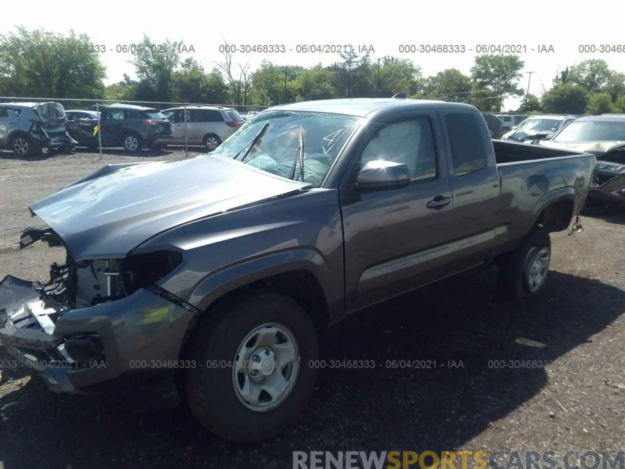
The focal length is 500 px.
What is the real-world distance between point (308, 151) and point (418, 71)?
66149mm

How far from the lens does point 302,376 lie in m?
3.08

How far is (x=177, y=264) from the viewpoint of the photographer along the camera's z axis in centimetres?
268

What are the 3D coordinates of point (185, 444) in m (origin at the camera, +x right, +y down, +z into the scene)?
(-0.75, 1.24, 2.94)

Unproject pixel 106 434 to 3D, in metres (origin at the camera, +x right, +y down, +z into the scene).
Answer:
(-1.25, 1.21, 3.00)

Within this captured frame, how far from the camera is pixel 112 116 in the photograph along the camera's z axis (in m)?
17.4

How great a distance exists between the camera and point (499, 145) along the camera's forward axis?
6409 millimetres

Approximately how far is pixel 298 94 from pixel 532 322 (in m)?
43.0

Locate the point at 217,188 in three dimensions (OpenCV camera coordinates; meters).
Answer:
(-0.63, -0.30, 3.27)

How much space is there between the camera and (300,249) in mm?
3030

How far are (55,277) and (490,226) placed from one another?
142 inches

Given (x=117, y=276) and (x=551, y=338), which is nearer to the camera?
(x=117, y=276)

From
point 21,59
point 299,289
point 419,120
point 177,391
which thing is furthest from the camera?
point 21,59

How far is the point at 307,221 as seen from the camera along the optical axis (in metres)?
3.09

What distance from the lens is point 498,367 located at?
13.0 feet

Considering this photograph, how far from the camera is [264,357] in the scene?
2918 millimetres

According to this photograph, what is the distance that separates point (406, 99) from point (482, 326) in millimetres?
2205

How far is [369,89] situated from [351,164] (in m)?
35.9

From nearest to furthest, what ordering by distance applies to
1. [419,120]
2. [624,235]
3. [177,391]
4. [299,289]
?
[177,391] → [299,289] → [419,120] → [624,235]

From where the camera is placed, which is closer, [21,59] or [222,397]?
[222,397]

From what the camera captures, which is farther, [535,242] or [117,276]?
[535,242]

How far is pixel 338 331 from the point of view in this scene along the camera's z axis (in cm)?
449

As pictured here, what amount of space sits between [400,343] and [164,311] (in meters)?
2.37
